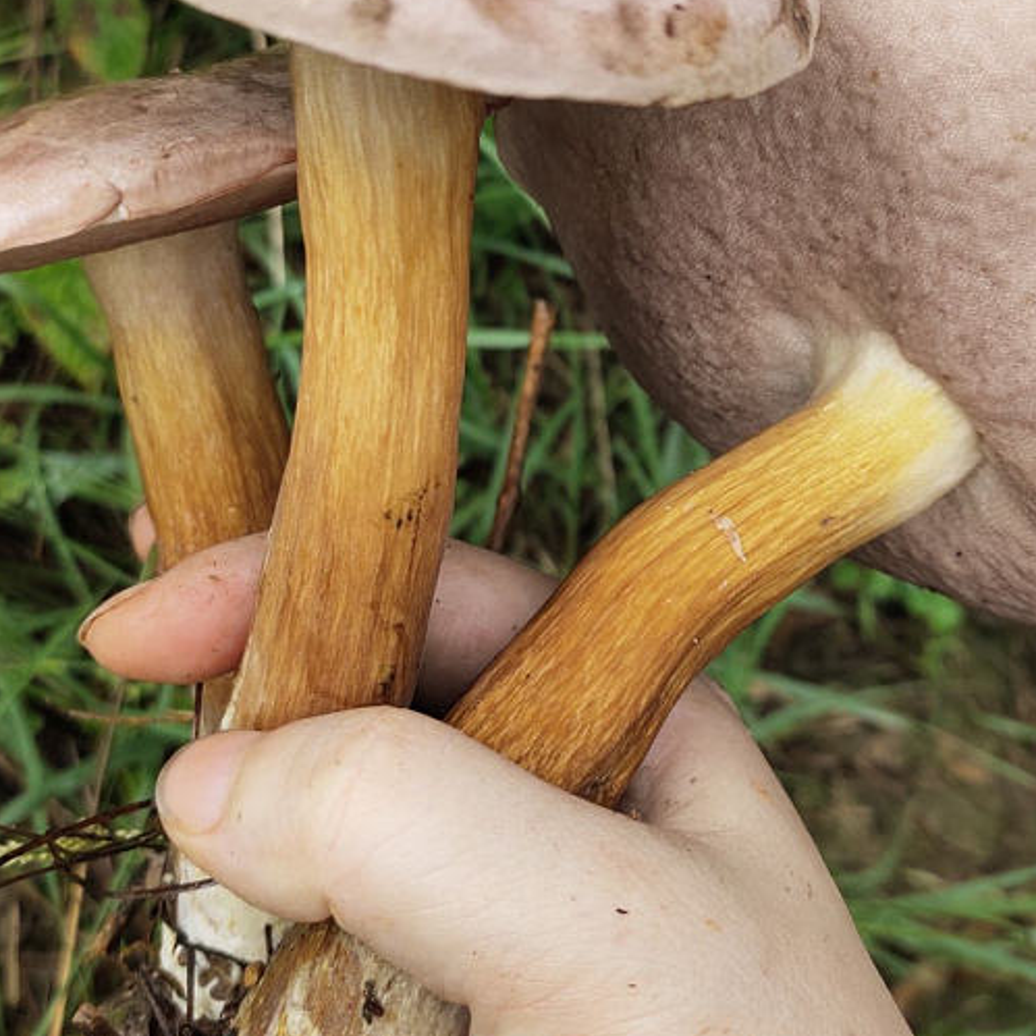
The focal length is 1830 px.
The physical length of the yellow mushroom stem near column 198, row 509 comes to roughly 11.4 centimeters.
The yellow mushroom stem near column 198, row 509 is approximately 1.7 centimeters in width.
